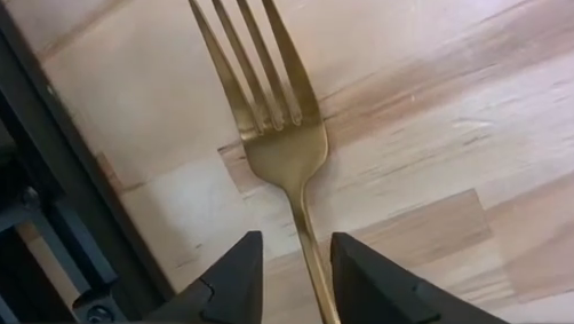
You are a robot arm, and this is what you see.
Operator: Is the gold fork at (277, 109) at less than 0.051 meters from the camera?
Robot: no
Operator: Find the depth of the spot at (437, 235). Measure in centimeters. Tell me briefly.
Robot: Seen from the camera, the spot at (437, 235) lies at a depth of 12.4 centimeters.
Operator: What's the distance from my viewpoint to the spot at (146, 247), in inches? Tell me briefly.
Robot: Looking through the camera, the spot at (146, 247) is about 5.5 inches away.
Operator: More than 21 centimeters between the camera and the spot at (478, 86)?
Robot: no
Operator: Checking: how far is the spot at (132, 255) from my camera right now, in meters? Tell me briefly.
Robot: Measured from the camera, the spot at (132, 255) is 0.133 meters away.
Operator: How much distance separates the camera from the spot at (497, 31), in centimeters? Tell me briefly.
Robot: The depth of the spot at (497, 31) is 10.6 centimeters.
